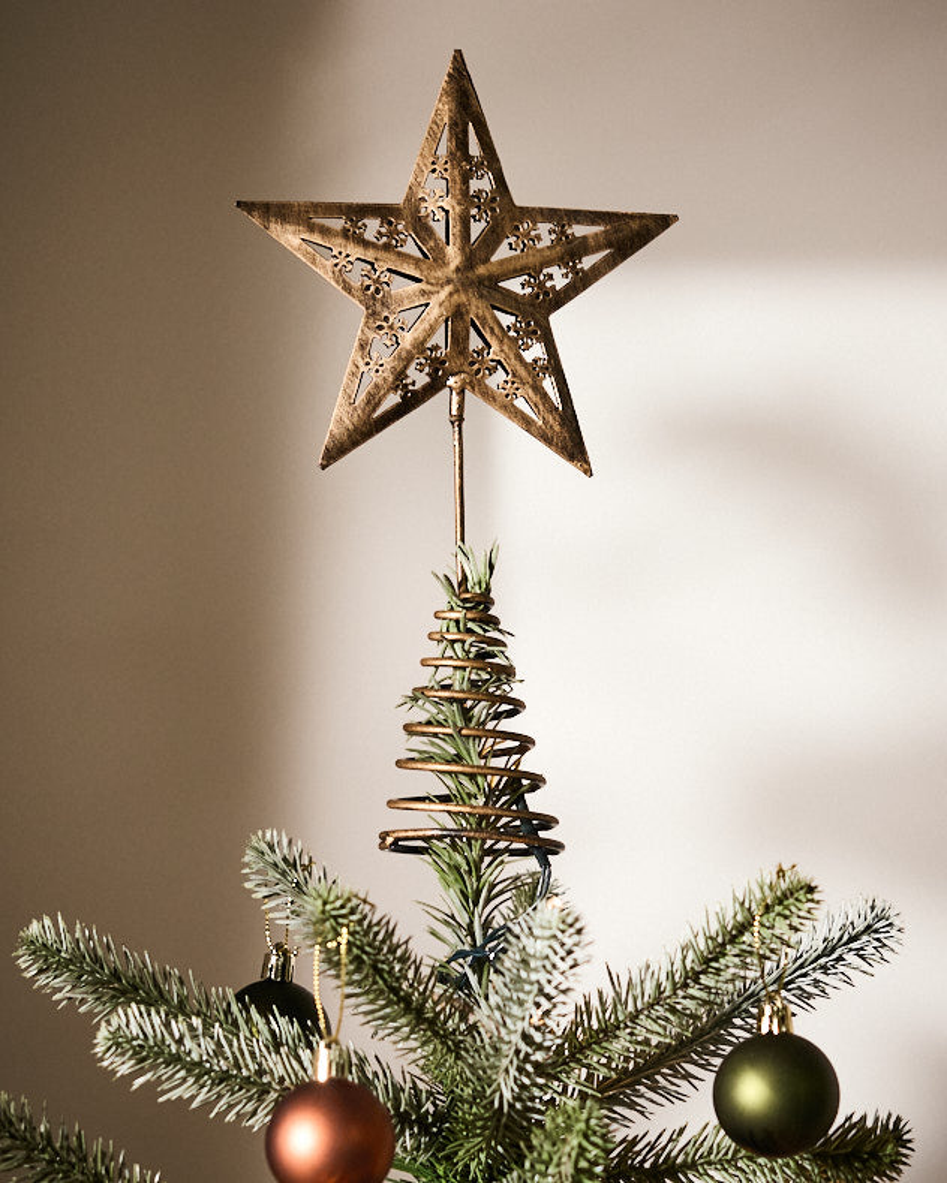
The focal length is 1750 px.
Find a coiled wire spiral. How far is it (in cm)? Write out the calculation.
Location: (490, 743)
Endpoints: (460, 590), (487, 854)
Size in pixels = √((487 - 460)² + (854 - 590)²) = 265 px
Real size ≈ 12.1 cm
Distance from the camera = focal length · real size / size in pixels = 1750 · 12.1 / 265 = 79.9 cm
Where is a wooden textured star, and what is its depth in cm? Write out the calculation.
Location: (456, 282)
Endpoints: (408, 186), (582, 470)
Size in pixels = √((582 - 408)² + (470 - 186)²) = 333 px
Real size ≈ 17.4 cm
Distance from the camera = focal length · real size / size in pixels = 1750 · 17.4 / 333 = 91.4 cm
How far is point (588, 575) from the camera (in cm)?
116.7
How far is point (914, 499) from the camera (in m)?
1.15
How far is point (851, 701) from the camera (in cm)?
112.4
